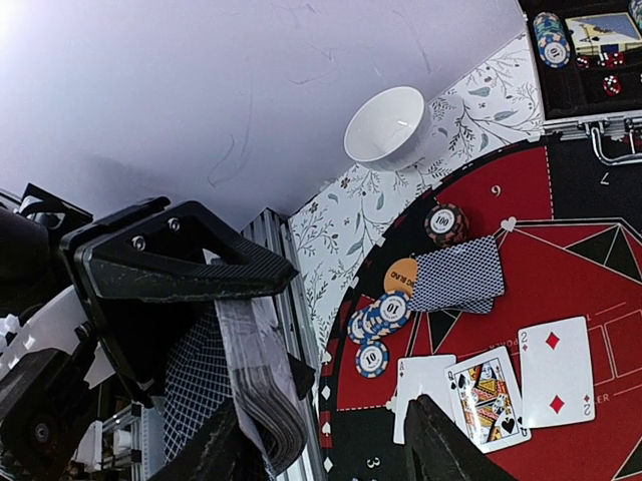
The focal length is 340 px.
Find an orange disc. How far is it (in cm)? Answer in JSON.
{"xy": [399, 278], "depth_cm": 35.7}
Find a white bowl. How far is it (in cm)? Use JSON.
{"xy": [386, 132], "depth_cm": 42.9}
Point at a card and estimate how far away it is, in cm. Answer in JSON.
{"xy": [554, 348], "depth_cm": 22.4}
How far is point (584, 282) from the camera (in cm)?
22.7
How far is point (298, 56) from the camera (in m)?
0.429
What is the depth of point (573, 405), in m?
0.193
